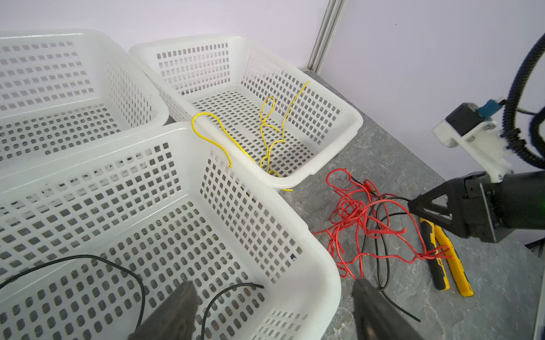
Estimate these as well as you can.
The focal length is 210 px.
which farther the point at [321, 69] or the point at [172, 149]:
point at [321, 69]
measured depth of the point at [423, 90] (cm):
54.8
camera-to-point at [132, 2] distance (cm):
36.8
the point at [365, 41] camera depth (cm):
61.6
